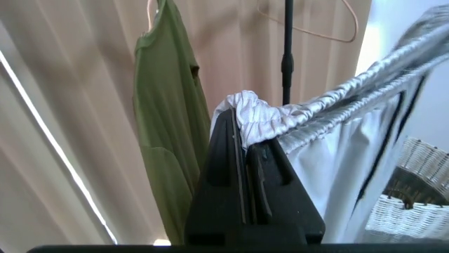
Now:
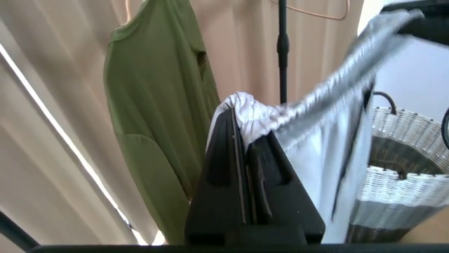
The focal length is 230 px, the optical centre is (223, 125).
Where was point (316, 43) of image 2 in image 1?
[320, 64]
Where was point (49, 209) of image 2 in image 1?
[32, 224]
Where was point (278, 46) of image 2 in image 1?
[283, 65]
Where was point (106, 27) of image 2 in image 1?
[110, 36]
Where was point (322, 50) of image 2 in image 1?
[325, 72]
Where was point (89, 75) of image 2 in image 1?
[88, 84]
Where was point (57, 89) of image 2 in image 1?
[53, 97]
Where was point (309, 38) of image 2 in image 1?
[313, 59]
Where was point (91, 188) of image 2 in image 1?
[80, 203]
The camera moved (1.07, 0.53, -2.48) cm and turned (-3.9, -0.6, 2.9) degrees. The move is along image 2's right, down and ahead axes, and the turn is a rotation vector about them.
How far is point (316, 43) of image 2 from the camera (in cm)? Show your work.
Same point in image 1: (320, 64)
Lens distortion: small
With the camera's turn undone = (320, 64) rotated by (3.9, 0.6, -2.9) degrees = (321, 42)
Parallax in x = 321 - 316 = 5 px, too small to triangulate
Depth by eye ≈ 91.2 cm
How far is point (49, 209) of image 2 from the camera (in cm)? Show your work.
Same point in image 1: (32, 224)
Lens distortion: small
With the camera's turn undone = (32, 224) rotated by (3.9, 0.6, -2.9) degrees = (46, 214)
Parallax in y = 214 - 209 = 5 px, too small to triangulate
Depth by eye ≈ 65.7 cm
